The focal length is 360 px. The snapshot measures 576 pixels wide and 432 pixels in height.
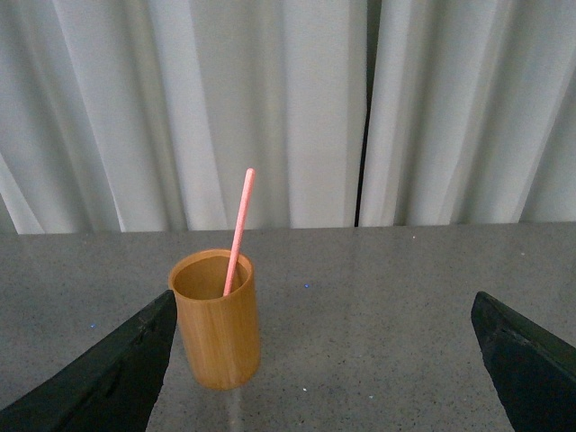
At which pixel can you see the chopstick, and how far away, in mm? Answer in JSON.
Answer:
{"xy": [238, 229], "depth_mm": 360}

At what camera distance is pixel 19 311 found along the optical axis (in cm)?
48.3

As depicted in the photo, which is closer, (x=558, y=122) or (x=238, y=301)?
(x=238, y=301)

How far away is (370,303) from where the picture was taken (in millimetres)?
486

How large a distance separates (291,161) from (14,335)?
0.454 metres

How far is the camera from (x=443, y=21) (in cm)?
51.4

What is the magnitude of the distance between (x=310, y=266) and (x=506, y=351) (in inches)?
18.73

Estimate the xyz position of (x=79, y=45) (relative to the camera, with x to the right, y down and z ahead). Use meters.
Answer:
(-0.284, -0.238, 0.482)

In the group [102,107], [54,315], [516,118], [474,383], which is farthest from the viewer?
[516,118]

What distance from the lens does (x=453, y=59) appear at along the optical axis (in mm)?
528

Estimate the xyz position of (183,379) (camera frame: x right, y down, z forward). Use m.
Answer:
(-0.114, 0.173, 0.387)

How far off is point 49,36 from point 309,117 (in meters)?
0.406

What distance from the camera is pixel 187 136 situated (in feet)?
1.868

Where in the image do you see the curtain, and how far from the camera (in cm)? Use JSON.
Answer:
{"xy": [298, 107], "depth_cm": 54.9}

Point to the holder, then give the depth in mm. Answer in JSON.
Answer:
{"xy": [216, 324], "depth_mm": 322}

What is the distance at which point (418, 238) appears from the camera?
628mm

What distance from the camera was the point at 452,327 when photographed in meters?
0.448

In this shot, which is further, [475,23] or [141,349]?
[475,23]

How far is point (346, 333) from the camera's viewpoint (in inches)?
17.36

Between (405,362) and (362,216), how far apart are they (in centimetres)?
31.5
